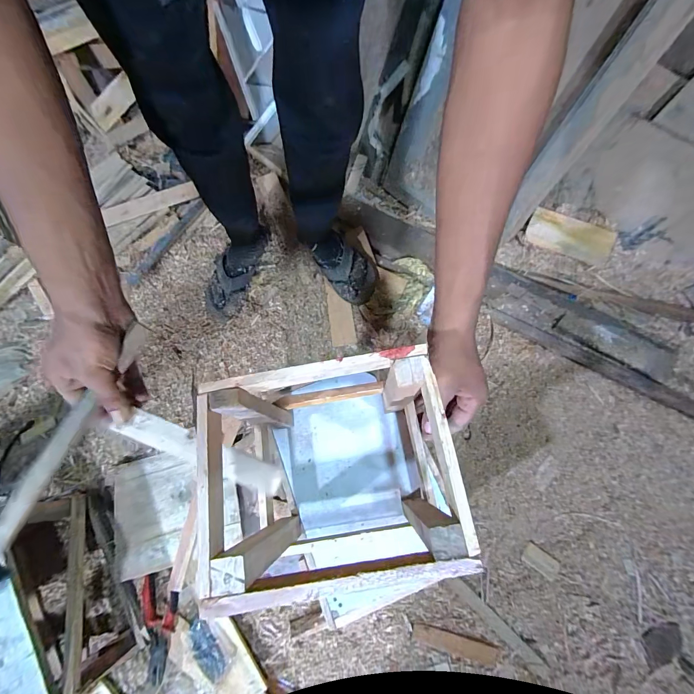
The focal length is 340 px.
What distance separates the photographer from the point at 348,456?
0.455m

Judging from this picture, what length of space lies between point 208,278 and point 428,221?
23.51 inches

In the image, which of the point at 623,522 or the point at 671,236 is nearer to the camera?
the point at 623,522

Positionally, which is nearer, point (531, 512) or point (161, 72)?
point (161, 72)

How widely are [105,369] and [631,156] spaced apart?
1.156 meters

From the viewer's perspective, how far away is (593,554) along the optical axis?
662 mm

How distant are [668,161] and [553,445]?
0.725m

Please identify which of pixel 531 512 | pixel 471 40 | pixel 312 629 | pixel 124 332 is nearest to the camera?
pixel 471 40

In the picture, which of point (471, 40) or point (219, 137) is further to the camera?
point (219, 137)

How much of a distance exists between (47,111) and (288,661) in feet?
2.781

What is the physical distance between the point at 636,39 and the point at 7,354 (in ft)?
4.417

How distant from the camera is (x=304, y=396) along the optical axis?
424 millimetres

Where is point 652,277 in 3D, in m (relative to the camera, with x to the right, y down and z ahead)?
(0.730, -0.166, 0.812)

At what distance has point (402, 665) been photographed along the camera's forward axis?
0.614 metres

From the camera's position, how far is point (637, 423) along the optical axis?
2.358ft

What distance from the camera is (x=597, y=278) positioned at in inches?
32.24

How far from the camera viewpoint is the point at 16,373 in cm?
78.9

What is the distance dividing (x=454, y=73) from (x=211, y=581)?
0.423 m

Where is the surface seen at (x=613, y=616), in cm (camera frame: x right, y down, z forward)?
(48.8, 49.2, 62.1)

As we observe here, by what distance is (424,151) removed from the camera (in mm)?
876

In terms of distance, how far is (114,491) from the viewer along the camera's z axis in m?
0.701

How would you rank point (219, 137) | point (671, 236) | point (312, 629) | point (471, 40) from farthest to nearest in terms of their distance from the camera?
1. point (671, 236)
2. point (312, 629)
3. point (219, 137)
4. point (471, 40)

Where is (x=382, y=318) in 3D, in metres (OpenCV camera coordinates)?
(0.085, -0.067, 0.810)
